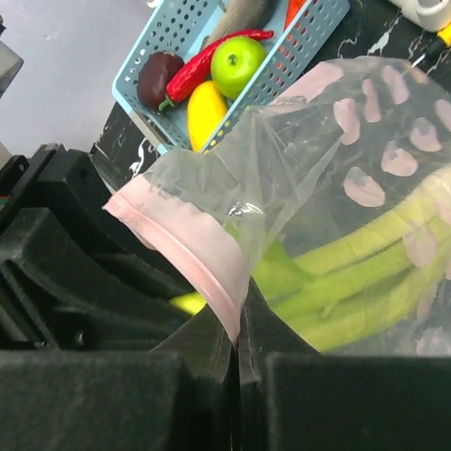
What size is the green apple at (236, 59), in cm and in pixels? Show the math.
Real size ≈ 7.2 cm
Edge pixels: (217, 88), (251, 37)
Size in pixels = √((251 − 217)² + (88 − 37)²) = 61 px
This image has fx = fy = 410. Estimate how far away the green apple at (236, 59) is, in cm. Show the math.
Depth = focal length × real size ÷ size in pixels = 410 × 7.2 ÷ 61 = 48.4 cm
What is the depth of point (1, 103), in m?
0.634
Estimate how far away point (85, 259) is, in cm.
15.1
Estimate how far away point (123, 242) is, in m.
0.169
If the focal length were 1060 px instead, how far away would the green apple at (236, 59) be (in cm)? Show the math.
Depth = focal length × real size ÷ size in pixels = 1060 × 7.2 ÷ 61 = 125.1 cm
